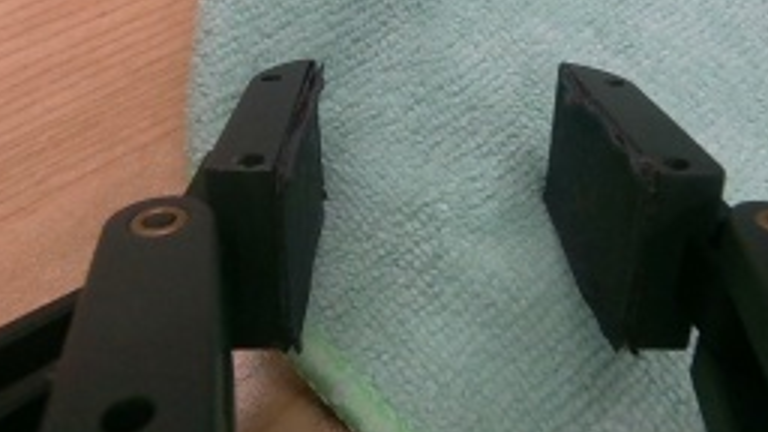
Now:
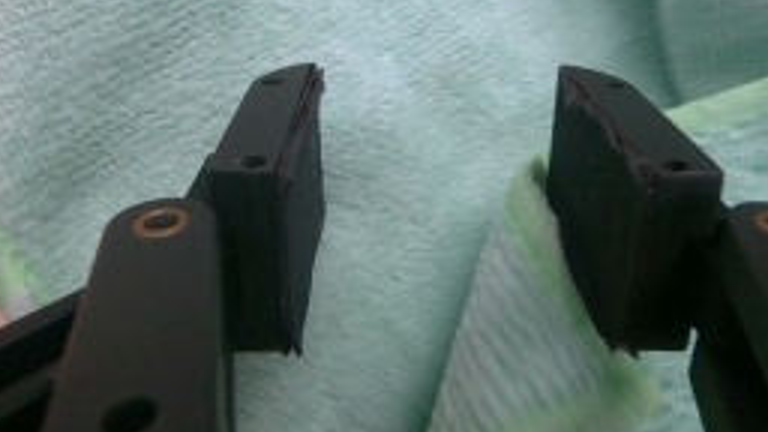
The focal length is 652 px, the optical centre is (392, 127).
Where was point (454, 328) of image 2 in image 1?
hidden
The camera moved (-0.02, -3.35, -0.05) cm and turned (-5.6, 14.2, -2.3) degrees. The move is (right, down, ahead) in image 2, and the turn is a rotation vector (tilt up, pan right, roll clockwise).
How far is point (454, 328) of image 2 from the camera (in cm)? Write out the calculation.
In image 1: hidden, so can't triangulate
Depth by eye ≈ 9.8 cm
